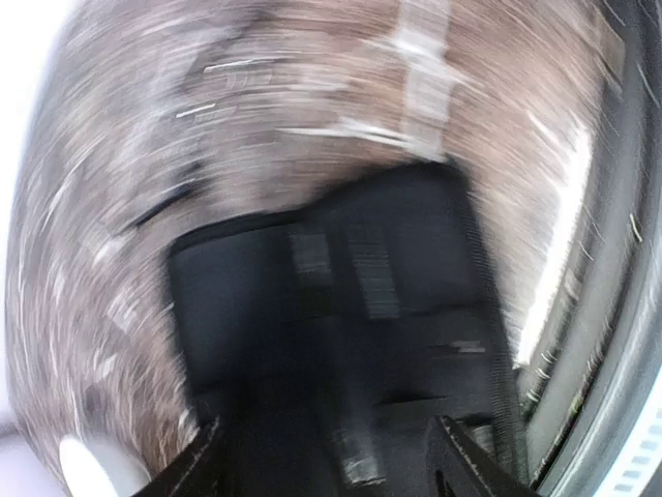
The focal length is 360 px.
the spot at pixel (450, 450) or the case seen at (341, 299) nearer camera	spot at pixel (450, 450)
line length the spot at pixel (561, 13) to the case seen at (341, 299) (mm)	231
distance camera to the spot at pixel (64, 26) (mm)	394
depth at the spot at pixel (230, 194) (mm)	243
